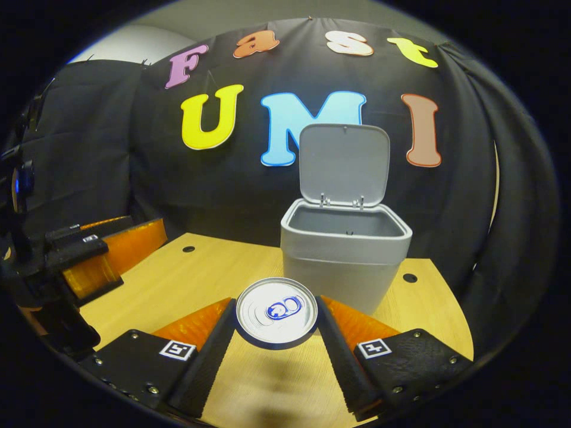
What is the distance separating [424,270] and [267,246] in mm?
594

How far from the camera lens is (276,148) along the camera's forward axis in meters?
0.582

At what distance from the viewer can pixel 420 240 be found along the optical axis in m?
0.594

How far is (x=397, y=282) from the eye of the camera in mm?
456

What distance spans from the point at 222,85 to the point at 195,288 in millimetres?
839

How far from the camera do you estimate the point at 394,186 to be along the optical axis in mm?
552

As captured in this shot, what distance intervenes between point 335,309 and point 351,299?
16.0 cm

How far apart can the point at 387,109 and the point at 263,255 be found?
2.339ft

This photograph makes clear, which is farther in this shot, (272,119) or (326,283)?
(272,119)

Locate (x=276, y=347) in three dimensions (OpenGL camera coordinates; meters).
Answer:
(-0.004, -0.106, -0.101)

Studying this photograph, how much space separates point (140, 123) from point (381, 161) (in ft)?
3.543

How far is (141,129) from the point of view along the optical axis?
0.671m

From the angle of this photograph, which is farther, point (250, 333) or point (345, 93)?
point (345, 93)

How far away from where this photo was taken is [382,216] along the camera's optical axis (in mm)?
363

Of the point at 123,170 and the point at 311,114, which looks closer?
the point at 311,114

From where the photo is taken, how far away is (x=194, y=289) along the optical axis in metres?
0.436

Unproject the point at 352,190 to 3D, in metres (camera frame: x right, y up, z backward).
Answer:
(0.147, 0.059, -0.393)

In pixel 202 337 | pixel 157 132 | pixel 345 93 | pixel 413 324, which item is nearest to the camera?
pixel 202 337

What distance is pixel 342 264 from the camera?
0.228 meters

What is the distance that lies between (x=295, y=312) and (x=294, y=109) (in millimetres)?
621

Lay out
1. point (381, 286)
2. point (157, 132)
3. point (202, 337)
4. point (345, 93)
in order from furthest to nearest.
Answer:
point (157, 132) > point (345, 93) > point (381, 286) > point (202, 337)

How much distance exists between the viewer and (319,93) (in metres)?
0.497

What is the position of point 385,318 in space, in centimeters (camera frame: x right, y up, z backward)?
(23.7, -27.0, -32.9)
